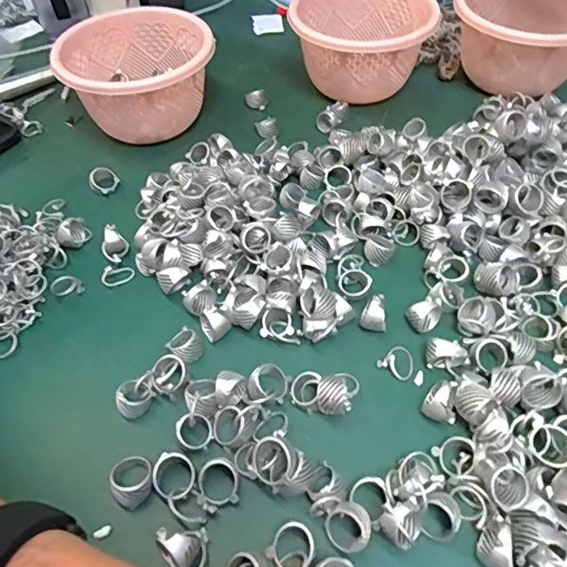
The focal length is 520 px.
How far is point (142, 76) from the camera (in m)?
0.475
